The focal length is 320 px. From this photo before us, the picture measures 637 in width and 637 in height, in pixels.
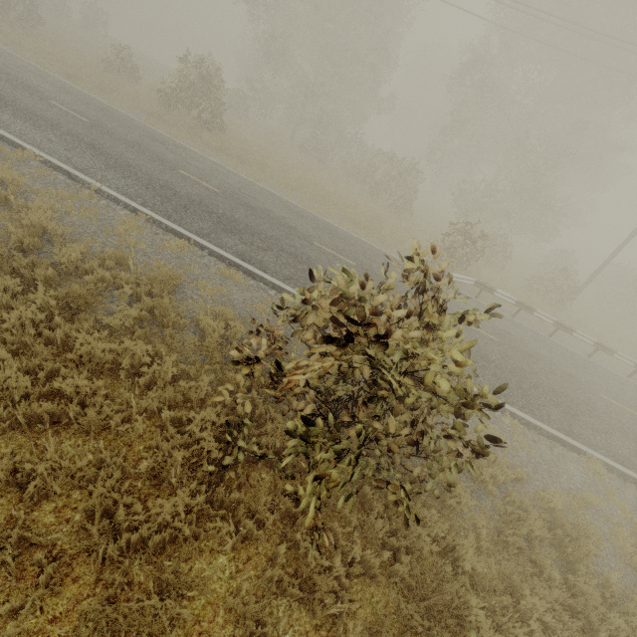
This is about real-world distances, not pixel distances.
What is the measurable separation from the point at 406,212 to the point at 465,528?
785 inches

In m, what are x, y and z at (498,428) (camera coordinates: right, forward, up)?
(4.47, 7.93, -2.74)

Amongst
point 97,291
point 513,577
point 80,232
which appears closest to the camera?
point 513,577

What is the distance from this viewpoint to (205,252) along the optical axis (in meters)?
8.80

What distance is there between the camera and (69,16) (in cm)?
3089

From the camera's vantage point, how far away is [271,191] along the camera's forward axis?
1498cm

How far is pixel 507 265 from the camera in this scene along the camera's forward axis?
22922 mm

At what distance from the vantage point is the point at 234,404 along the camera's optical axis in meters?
5.48

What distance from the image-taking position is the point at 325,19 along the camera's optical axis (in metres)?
21.6

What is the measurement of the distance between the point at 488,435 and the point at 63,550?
4639 mm

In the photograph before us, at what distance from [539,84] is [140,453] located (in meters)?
31.5

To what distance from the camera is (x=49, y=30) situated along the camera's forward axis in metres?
23.5

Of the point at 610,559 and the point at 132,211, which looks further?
the point at 132,211

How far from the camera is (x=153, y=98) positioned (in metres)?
20.1

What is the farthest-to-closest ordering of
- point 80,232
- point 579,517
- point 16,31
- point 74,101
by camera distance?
point 16,31 → point 74,101 → point 80,232 → point 579,517

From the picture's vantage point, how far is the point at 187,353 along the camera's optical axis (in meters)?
5.99

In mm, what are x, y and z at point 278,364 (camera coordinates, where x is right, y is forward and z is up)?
(-542, 4285, -623)

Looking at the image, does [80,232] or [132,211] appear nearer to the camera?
[80,232]

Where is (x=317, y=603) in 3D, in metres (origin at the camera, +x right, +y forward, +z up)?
(-0.02, 3.63, -3.25)

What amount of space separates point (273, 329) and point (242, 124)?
24.7 metres

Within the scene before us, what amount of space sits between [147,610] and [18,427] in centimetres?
289

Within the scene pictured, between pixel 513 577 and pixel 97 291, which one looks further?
pixel 97 291
